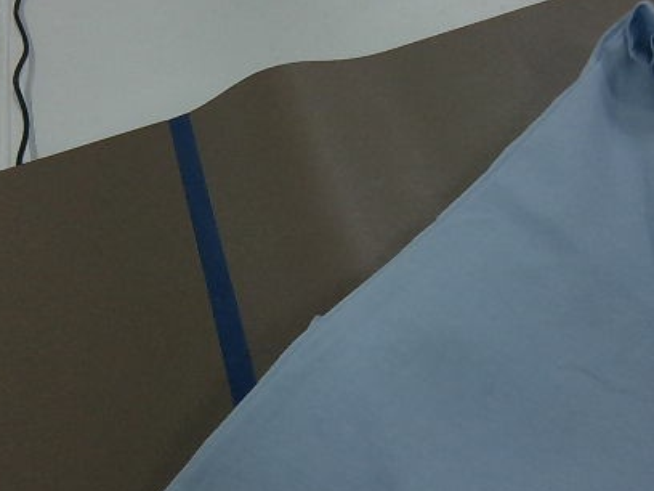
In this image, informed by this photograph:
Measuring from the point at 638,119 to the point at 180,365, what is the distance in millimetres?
213

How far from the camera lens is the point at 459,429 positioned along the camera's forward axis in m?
0.253

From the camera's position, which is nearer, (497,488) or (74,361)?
(497,488)

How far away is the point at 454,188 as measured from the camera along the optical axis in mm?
307

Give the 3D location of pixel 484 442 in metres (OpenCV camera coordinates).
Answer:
(0.053, 0.066, 0.250)

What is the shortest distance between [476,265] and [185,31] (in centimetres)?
34.8

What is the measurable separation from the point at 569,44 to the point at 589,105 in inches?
1.53

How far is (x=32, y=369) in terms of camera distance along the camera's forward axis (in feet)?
0.951

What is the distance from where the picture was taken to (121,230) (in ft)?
1.050

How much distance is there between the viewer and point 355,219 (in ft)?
1.004

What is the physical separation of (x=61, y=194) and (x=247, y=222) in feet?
0.295

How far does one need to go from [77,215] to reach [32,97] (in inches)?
9.55

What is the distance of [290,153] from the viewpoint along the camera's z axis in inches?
12.95

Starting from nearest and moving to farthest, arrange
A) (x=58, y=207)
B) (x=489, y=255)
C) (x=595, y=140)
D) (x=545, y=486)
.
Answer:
1. (x=545, y=486)
2. (x=489, y=255)
3. (x=595, y=140)
4. (x=58, y=207)

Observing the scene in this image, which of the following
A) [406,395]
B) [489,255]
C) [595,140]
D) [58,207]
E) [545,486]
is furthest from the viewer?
[58,207]

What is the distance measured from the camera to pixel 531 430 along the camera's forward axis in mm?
250

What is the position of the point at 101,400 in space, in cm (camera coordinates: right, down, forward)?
(-8.3, 5.7, 27.8)

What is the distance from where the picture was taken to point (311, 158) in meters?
0.326

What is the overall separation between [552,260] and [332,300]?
0.085 meters

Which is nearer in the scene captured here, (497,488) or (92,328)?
(497,488)

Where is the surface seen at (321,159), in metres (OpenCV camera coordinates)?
(-0.002, -0.037, 0.325)

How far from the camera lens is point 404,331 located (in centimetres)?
27.5

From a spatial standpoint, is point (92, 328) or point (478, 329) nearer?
point (478, 329)
